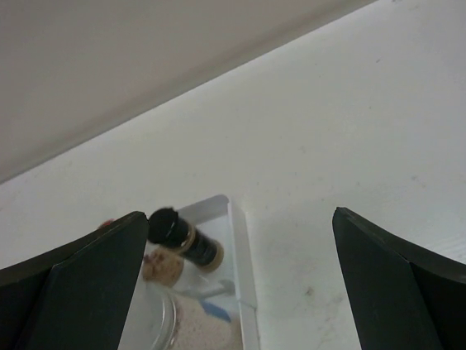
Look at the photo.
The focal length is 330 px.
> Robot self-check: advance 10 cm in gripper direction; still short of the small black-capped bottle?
no
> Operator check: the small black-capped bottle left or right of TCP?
left
